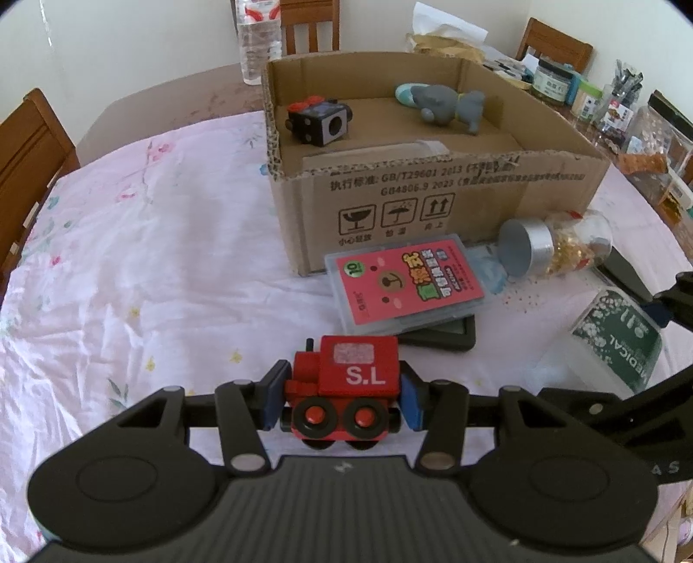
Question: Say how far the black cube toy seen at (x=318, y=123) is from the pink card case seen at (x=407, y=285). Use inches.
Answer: 6.1 inches

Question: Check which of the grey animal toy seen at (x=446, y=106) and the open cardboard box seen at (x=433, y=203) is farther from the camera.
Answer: The grey animal toy

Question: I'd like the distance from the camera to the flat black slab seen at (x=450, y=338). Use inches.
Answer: 6.7 inches

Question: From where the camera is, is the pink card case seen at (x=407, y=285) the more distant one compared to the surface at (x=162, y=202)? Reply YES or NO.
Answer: NO

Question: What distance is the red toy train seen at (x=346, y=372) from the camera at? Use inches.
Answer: 5.3 inches

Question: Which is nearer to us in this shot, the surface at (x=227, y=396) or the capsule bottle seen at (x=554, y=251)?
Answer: The surface at (x=227, y=396)

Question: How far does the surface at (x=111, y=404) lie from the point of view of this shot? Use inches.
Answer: 5.7 inches

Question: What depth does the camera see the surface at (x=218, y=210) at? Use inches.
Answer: 9.2 inches

